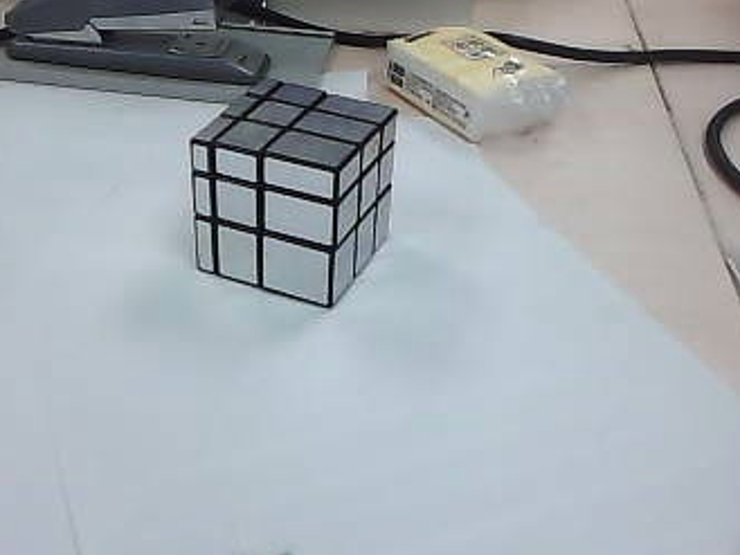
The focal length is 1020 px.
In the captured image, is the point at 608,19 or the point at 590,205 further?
the point at 608,19

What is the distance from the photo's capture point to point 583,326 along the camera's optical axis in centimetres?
37.6

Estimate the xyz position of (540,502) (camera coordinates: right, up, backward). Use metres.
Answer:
(0.050, -0.065, -0.308)

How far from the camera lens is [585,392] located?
0.347 meters

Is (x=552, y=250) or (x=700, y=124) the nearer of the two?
(x=552, y=250)

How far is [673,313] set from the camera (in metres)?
0.385

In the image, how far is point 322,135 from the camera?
36.2 centimetres

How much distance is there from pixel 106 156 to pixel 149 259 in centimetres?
8.6

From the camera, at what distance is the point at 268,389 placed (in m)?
0.339

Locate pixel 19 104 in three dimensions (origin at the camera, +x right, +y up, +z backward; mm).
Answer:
(-173, 85, -496)

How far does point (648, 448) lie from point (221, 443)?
0.132 metres

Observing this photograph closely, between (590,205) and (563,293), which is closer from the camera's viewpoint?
(563,293)

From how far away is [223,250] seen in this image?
1.249 feet

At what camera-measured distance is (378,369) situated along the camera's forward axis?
350 mm

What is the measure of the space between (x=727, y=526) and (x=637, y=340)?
0.274 ft

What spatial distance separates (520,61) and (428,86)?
0.154 feet

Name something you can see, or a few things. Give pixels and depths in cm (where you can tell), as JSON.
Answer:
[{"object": "grey stapler", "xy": [133, 30], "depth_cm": 51.6}, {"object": "silver mirror cube", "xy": [291, 192]}]

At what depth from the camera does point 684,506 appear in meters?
0.309
